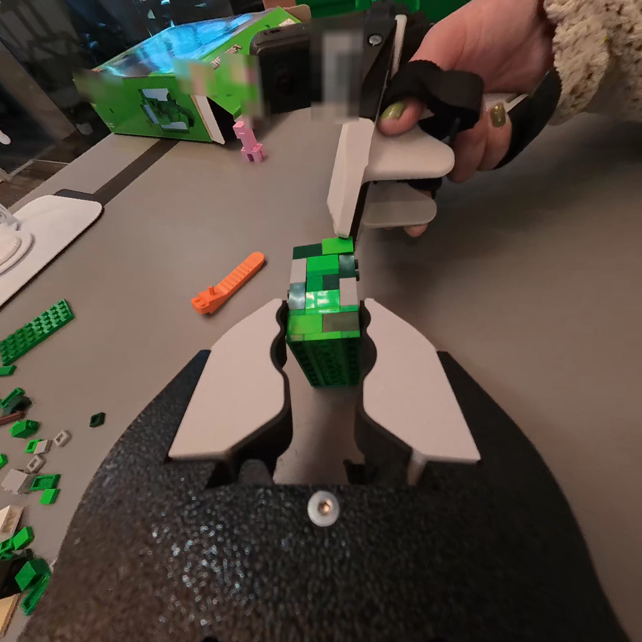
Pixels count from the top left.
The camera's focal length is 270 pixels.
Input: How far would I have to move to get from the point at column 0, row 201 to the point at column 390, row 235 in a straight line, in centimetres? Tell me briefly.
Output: That's roughly 360.0 centimeters.
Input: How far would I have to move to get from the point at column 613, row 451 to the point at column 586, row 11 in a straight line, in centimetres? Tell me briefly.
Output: That's roughly 22.0 centimeters.
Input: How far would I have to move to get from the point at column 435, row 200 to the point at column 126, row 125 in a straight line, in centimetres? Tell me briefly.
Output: That's roughly 51.6 centimeters.
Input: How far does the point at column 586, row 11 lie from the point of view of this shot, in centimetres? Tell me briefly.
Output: Roughly 13.8 centimeters from the viewpoint.
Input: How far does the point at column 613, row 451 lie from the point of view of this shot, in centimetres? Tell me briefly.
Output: It's roughly 12.6 centimeters from the lens.
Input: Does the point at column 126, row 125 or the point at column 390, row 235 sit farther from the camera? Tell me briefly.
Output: The point at column 126, row 125 is more distant.
